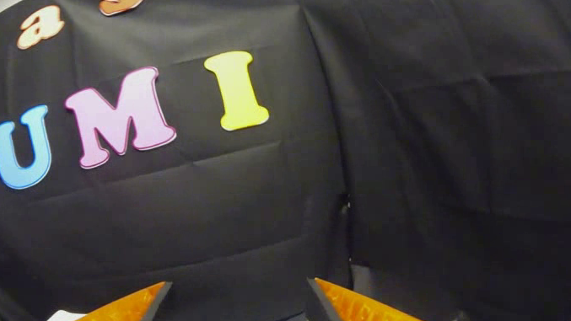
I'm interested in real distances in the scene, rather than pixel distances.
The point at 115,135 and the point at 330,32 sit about 33.2 in from each other.
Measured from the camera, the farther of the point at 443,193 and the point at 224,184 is the point at 224,184.
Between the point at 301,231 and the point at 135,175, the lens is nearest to the point at 135,175.
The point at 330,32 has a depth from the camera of 34.0 in.
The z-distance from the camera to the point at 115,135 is 31.3 in.
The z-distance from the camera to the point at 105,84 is 31.1 in.
